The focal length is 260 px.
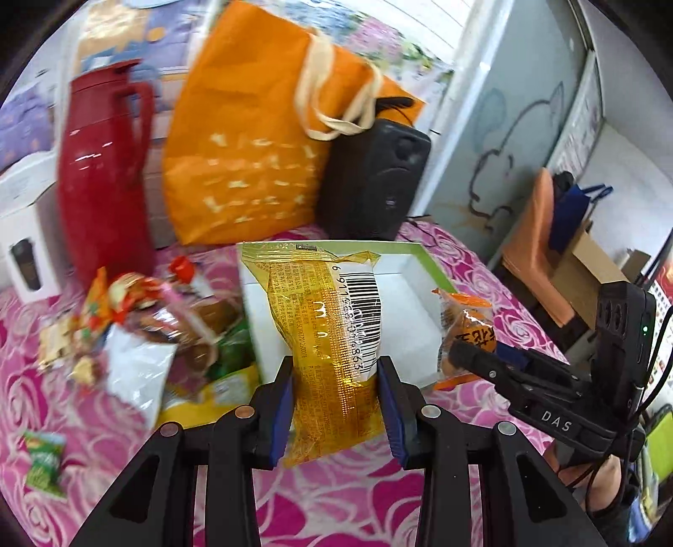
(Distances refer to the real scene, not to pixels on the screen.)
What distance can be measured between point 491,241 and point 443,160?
0.732 meters

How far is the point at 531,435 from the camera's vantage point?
0.266 metres

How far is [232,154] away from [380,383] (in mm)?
311

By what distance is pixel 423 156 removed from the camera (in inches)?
13.48

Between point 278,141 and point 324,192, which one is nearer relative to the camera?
point 278,141

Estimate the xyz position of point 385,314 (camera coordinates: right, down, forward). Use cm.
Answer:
(6.9, 2.8, 36.7)

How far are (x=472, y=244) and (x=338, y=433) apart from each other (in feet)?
3.550

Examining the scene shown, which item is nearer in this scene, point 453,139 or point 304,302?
point 304,302

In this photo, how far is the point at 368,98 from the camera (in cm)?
29.1

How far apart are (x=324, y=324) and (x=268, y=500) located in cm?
18.5

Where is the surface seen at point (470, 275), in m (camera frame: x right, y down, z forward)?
(0.295, -0.044, 0.524)

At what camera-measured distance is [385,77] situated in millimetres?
324

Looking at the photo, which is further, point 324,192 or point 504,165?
point 504,165

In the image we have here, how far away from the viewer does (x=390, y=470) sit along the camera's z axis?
0.697ft

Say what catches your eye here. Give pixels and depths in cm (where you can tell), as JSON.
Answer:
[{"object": "red thermos", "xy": [101, 177]}, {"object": "yellow packet", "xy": [332, 349], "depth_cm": 9.8}]

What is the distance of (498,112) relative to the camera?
483 millimetres

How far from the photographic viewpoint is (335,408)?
9.8 centimetres

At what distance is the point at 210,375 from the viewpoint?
22.1 cm
